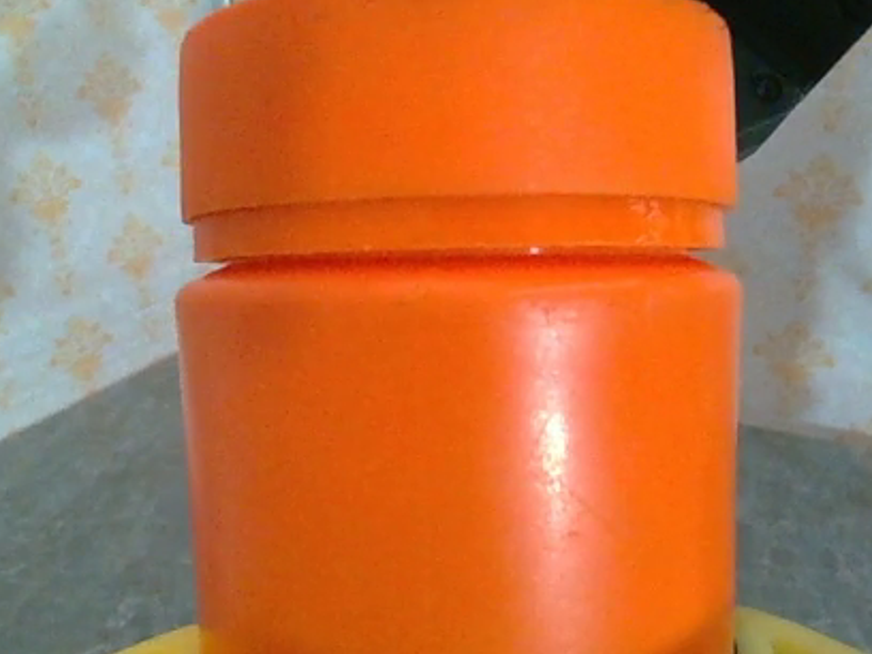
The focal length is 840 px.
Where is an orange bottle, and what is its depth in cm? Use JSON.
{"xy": [458, 340], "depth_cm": 5.6}
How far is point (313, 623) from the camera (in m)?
0.061
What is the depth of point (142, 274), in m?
0.694
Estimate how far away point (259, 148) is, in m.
0.061
